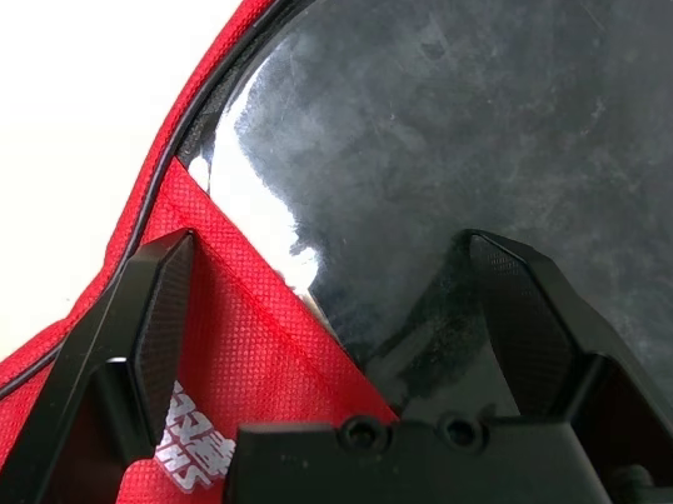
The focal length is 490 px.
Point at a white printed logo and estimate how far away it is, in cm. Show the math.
Location: (195, 439)
Endpoints: (161, 465), (209, 420)
Apparent size = √((209 − 161)² + (465 − 420)²) = 66 px
Physical size ≈ 1.8 cm
Depth = focal length × physical size ÷ apparent size = 490 × 1.8 ÷ 66 = 13.4 cm
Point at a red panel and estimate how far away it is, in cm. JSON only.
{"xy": [250, 354], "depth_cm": 13.3}
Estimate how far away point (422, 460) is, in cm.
6.1
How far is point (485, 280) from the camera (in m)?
0.121
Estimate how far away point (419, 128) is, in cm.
13.9
